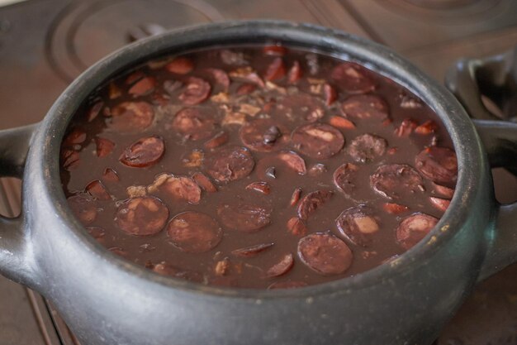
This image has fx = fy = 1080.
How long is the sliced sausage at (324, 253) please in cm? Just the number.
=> 3.4
